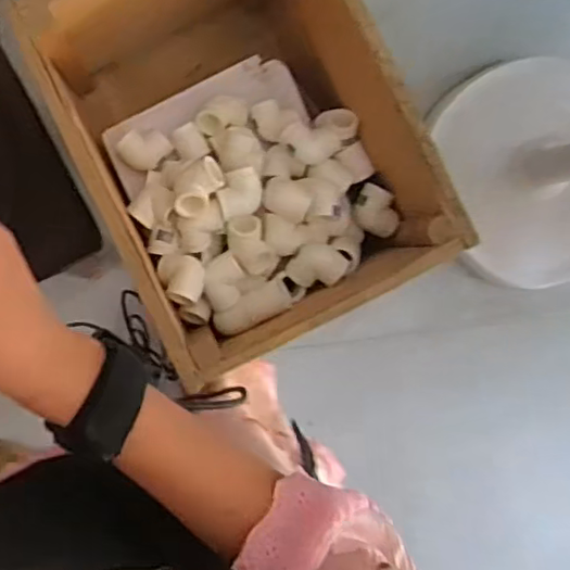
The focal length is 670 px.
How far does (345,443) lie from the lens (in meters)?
1.555

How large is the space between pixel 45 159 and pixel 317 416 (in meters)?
1.002

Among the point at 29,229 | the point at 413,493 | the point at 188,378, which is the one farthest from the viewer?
the point at 413,493

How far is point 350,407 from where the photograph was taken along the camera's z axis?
60.58 inches

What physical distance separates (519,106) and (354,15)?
0.862 metres

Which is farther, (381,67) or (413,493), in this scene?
(413,493)

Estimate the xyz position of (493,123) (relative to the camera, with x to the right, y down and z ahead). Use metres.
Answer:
(0.431, -0.344, 1.430)

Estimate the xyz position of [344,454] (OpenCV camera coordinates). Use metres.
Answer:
(0.125, 0.375, 1.563)

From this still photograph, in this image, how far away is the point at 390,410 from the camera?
60.38 inches

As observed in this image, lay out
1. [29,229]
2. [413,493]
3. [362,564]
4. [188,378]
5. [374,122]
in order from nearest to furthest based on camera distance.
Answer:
[362,564]
[188,378]
[374,122]
[29,229]
[413,493]

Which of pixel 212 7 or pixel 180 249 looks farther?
pixel 212 7

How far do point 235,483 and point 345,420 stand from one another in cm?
125.0

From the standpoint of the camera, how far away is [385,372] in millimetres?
1470

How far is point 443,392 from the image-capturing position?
1411mm

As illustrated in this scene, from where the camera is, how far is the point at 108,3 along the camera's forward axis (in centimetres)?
62.7

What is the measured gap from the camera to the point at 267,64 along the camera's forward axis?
2.393 feet

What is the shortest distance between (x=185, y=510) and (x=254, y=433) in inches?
9.06

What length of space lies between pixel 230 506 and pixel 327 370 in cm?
123.1

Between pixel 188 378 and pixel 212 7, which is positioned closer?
pixel 188 378

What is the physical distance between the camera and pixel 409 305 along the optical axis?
1371mm

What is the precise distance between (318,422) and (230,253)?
99.2 centimetres

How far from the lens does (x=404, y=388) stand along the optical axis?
1469mm

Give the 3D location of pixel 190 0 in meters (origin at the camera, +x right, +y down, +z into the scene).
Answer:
(-0.113, -0.338, 0.755)
